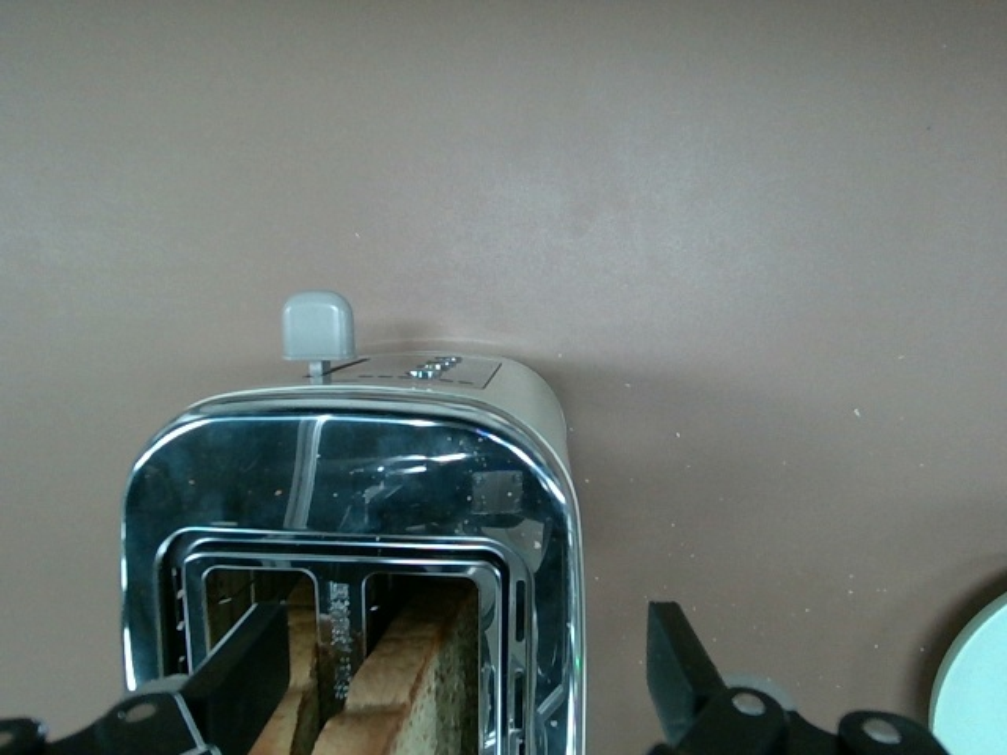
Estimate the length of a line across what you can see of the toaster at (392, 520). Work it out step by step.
Actual span ≈ 14.5 cm
Endpoints: (130, 472), (580, 556)
Span in pixels = √((580 − 130)² + (556 − 472)²) = 458 px
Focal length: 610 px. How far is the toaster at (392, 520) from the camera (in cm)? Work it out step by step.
Distance = focal length × actual span / span in pixels = 610 × 14.5 / 458 = 19.3 cm
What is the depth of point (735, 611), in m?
0.38
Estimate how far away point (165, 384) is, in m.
0.38
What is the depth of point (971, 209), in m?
0.34
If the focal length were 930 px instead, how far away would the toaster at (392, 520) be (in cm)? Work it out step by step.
Distance = focal length × actual span / span in pixels = 930 × 14.5 / 458 = 29.4 cm
